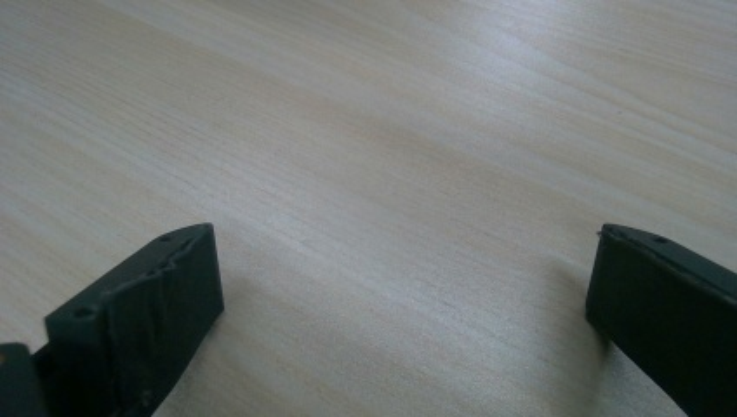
I want to know how far the bare table at (391, 131) is from the camera.
(A) 7.2 cm
(B) 4.0 cm
(C) 2.3 cm
(D) 12.8 cm
D
Say the depth of point (296, 138).
(A) 55.0 cm
(B) 26.4 cm
(C) 114.4 cm
(D) 12.7 cm
D
Which is nearer in depth, point (379, 70) or point (405, 390)?
(A) point (379, 70)
(B) point (405, 390)
B
the depth at point (586, 400)?
(A) 9.3 cm
(B) 4.4 cm
A
What's the camera depth reading for point (341, 200)?
(A) 11.7 cm
(B) 39.5 cm
(C) 21.5 cm
A
Point (178, 112) — depth?
(A) 8.0 cm
(B) 13.2 cm
B
Along the viewing direction, how far away is point (623, 348)?
(A) 7.6 cm
(B) 16.0 cm
(C) 3.7 cm
A
Length of the straight line joining the bare table at (391, 131) and point (623, 348)?
(A) 2.7 cm
(B) 4.9 cm
(C) 8.7 cm
(D) 1.5 cm
C
